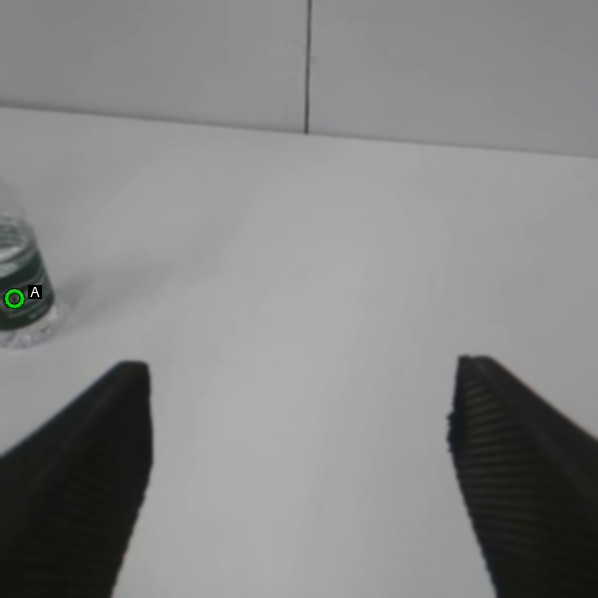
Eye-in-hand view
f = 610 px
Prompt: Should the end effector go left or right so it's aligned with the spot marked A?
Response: Left.

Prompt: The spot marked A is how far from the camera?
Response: 0.445 m.

